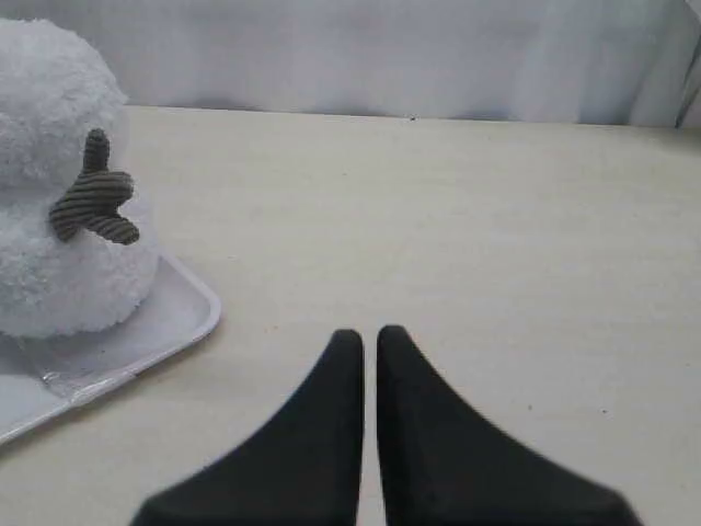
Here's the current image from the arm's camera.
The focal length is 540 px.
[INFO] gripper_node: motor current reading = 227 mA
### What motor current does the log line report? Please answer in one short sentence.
The reported motor current is 227 mA.

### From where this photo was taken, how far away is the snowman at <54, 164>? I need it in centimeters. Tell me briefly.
The scene depth at the snowman at <54, 164> is 27.8 cm.

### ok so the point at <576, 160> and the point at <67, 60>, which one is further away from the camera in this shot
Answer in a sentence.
When the point at <576, 160> and the point at <67, 60> are compared by camera distance, the farther is the point at <576, 160>.

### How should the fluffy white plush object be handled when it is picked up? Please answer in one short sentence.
Grasp it gently around its soft body and avoid pulling on the ribbed fabric piece attached to it.

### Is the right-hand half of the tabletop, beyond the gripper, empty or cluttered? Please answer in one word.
Empty

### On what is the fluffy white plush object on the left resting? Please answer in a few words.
On a white tray

